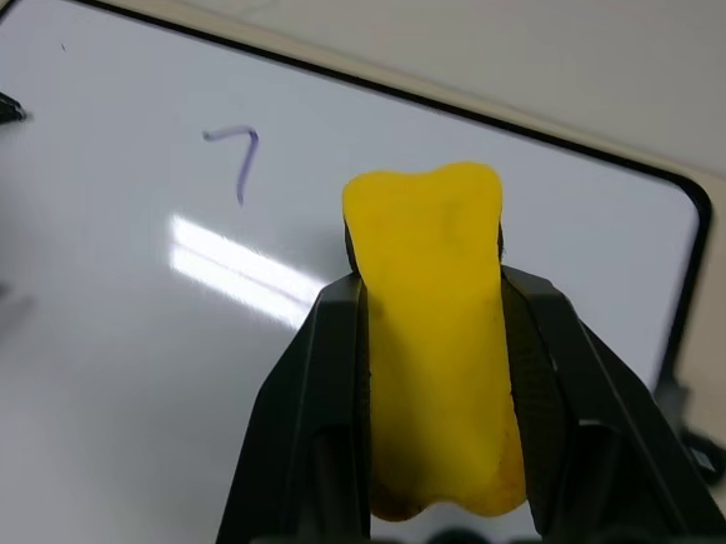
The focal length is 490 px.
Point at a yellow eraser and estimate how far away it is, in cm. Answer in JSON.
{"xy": [431, 320], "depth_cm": 9.3}
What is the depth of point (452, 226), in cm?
10.3
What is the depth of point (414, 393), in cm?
8.9
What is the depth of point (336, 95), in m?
0.177
